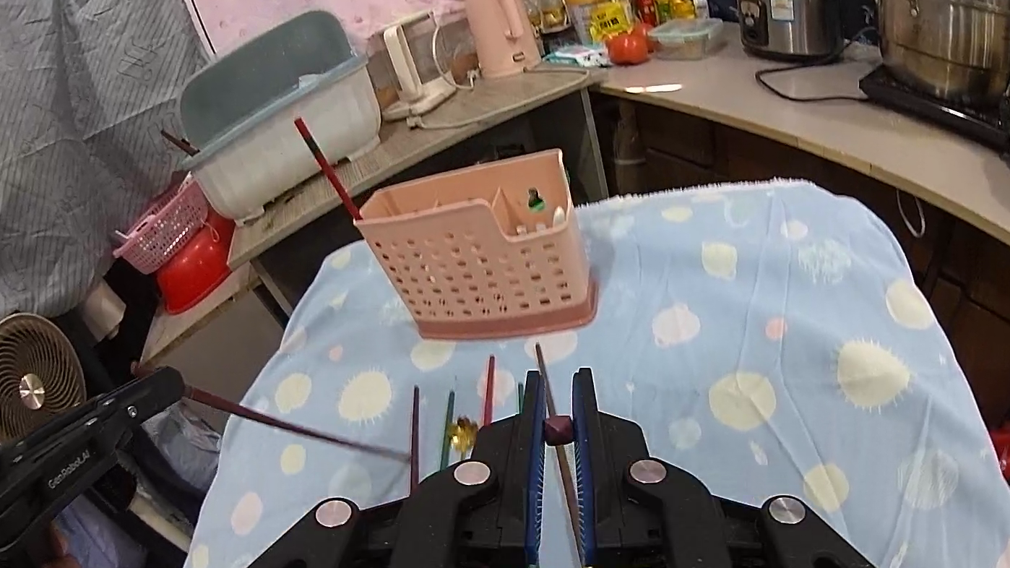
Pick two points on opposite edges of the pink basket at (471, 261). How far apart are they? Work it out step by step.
Physical size ≈ 16.2 cm
Opposite edges: (456, 170), (493, 338)
Apparent size = √((493 - 456)² + (338 - 170)²) = 172 px
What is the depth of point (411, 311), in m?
0.432
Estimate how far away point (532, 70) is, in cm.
96.5
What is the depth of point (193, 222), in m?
0.715
